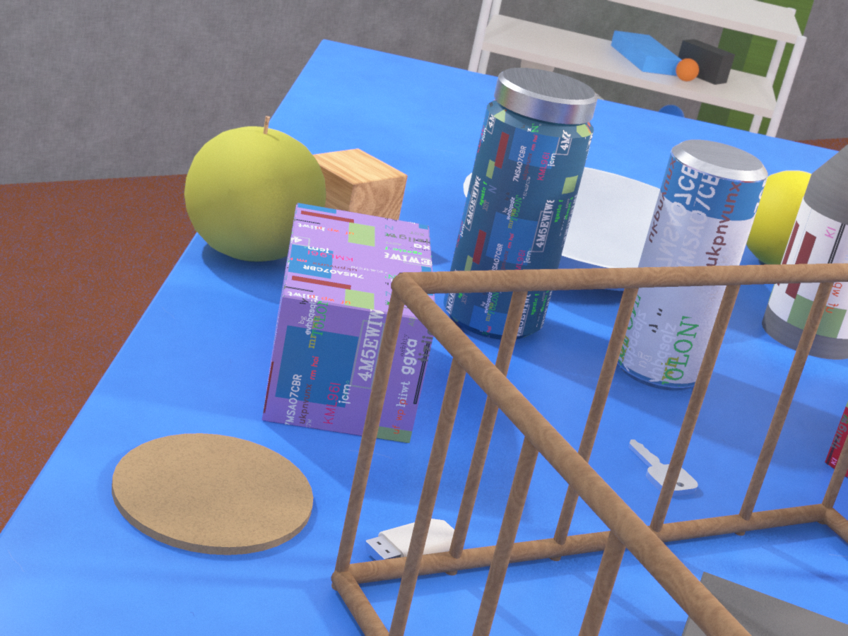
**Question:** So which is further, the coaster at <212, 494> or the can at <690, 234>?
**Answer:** the can

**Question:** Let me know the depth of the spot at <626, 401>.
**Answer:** 0.767 m

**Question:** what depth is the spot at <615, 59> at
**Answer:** 2.713 m

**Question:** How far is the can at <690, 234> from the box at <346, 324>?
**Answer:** 0.207 m

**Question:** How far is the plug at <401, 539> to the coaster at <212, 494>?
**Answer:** 0.084 m

